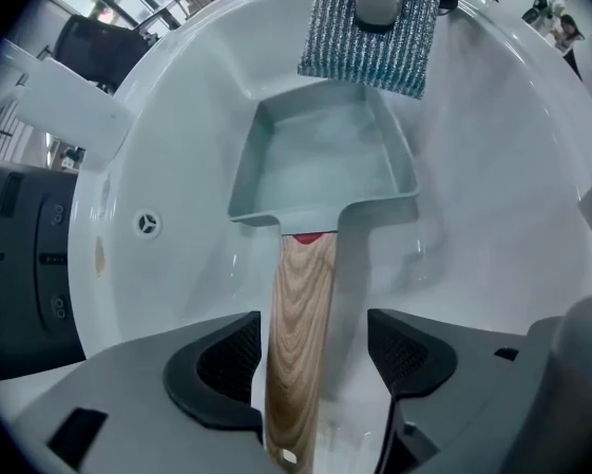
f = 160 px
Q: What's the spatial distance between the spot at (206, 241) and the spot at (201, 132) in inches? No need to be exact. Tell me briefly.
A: Close to 5in.
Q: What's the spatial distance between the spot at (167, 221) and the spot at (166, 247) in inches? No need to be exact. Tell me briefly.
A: Close to 1in.
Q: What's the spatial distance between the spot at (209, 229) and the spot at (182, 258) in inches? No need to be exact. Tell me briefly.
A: Close to 2in.
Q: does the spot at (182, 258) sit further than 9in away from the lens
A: No
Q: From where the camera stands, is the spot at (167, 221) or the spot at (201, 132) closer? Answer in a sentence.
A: The spot at (167, 221) is the nearer one.
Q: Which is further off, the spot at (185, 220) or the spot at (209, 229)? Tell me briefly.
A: The spot at (209, 229), by depth.
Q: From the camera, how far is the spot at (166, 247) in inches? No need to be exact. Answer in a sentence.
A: It's about 5in away.
